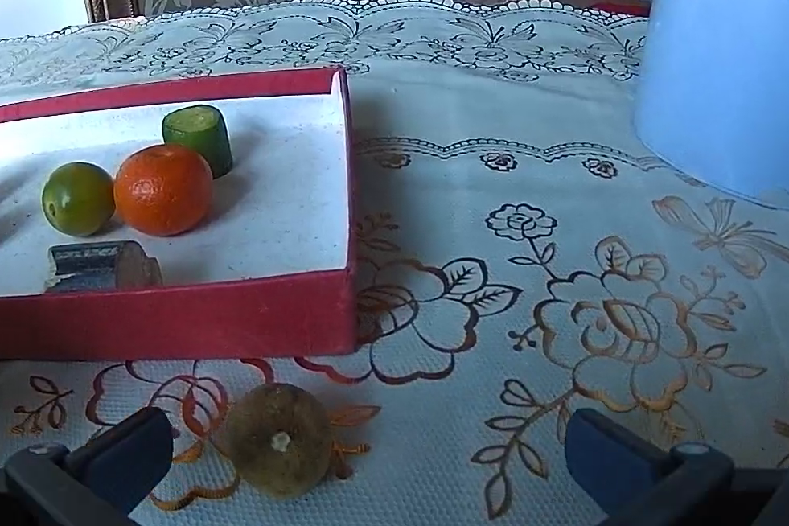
The red-rimmed tray and the pale blue kettle: which is further from the camera?
The pale blue kettle.

More than 0.063 m wide: is that true of the small brown fruit @ (276, 433)?
No.

Next: the small brown fruit @ (276, 433) or the green citrus @ (80, 191), which is closer to the camera?
The small brown fruit.

